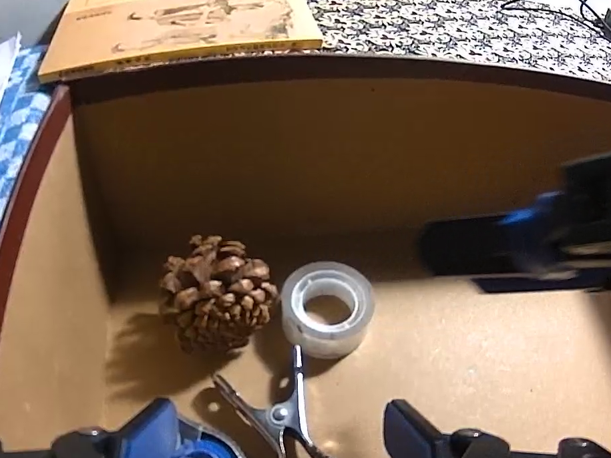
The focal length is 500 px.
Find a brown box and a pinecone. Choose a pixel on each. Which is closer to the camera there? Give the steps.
Brown box: at (306, 158), depth ≈ 21.7 cm
Pinecone: at (217, 297), depth ≈ 19.2 cm
Depths: 19.2 < 21.7
Closer to the camera: pinecone
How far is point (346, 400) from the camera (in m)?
0.21
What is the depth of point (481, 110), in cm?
20.2
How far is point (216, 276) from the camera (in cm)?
19.3
